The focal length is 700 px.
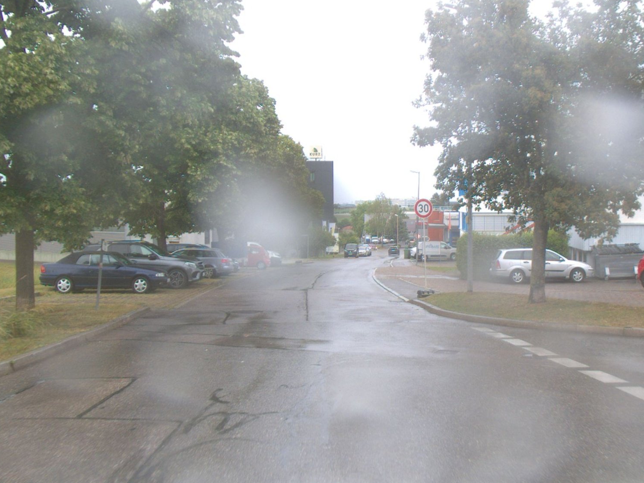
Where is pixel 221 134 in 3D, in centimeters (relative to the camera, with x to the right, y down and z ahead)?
(-399, -406, 2799)

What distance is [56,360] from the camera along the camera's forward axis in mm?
9486

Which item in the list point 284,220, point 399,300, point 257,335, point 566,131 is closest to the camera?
point 257,335

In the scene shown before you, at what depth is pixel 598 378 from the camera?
25.4ft

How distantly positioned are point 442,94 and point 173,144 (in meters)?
15.5

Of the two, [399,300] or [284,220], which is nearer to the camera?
[399,300]

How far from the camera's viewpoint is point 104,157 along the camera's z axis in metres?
14.7

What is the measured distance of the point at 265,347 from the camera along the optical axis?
408 inches

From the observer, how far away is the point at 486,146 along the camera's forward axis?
1569cm

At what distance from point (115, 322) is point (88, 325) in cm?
49

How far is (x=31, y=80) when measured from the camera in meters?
11.5

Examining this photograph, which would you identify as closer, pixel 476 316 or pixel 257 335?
pixel 257 335

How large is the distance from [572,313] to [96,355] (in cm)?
909

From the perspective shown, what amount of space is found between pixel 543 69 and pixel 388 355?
682 centimetres

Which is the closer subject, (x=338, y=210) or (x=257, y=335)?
(x=257, y=335)

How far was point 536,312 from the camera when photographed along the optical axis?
47.3 ft

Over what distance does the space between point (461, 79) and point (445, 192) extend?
3.55 m

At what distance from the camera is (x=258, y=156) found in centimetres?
2960

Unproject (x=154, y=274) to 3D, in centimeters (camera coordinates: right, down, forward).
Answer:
(-566, 106, 2409)

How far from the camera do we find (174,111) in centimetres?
1352

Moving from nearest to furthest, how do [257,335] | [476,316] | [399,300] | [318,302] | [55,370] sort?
1. [55,370]
2. [257,335]
3. [476,316]
4. [318,302]
5. [399,300]

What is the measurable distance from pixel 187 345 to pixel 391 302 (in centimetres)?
1030

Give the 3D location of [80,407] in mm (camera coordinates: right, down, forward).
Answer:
(-2215, 1447, 6555)
